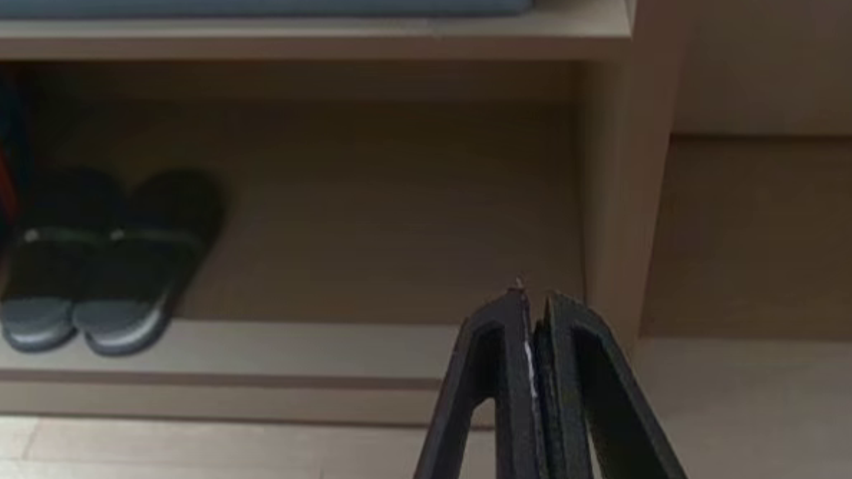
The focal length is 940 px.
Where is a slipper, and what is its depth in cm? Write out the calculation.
Location: (169, 227)
Edge pixels: (111, 241), (188, 282)
Apparent size = sqrt((188 - 111)^2 + (282 - 241)^2) = 87 px
Actual size: about 9.8 cm
Distance = focal length * actual size / apparent size = 940 * 9.8 / 87 = 105.9 cm
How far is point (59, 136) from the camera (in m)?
1.201
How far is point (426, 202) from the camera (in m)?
1.094
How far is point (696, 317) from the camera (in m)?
1.050
